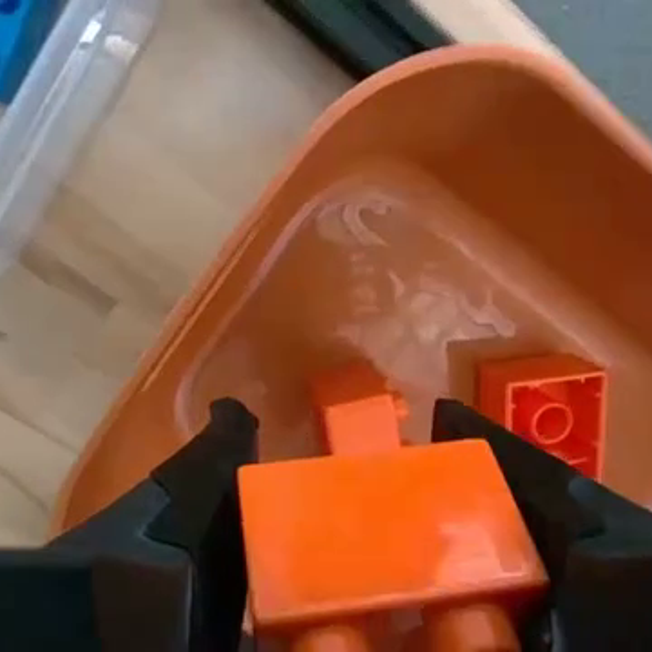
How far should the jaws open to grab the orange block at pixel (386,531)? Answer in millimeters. 18 mm or so.
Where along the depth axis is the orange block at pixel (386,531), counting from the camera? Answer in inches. That's 2.7 in.
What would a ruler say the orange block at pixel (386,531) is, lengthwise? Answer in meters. Roughly 0.032 m.
